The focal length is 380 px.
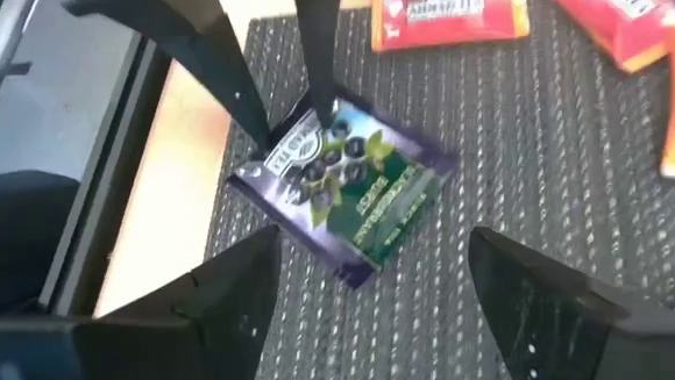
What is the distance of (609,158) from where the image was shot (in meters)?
0.132

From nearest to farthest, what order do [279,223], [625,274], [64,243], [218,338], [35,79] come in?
[218,338] < [625,274] < [279,223] < [64,243] < [35,79]

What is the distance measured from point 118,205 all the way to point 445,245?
15.6 centimetres

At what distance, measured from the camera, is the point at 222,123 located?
18.4 centimetres

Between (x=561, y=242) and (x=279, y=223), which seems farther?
(x=279, y=223)

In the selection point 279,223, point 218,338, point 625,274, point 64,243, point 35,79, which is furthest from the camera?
point 35,79

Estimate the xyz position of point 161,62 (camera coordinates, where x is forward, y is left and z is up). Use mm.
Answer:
(209, 97, 70)

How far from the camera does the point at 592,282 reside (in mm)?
73

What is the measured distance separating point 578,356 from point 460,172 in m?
0.086

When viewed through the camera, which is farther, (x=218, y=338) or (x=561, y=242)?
(x=561, y=242)

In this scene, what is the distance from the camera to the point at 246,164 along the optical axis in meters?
0.171

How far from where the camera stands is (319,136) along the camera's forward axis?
0.538ft

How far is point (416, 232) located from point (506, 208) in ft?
0.111

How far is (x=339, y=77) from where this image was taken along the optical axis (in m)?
0.172

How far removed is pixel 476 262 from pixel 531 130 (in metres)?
0.064

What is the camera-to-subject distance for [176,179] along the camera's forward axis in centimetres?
18.1

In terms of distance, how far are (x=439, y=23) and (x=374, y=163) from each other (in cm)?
6.9

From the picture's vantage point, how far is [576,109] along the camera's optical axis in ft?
0.459

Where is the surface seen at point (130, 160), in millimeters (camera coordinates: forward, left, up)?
(195, 106, 15)

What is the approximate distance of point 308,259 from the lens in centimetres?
15.1

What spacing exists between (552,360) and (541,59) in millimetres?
120

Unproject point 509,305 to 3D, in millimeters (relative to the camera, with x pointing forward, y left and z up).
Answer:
(89, -41, -27)

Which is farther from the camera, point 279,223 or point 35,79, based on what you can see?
point 35,79
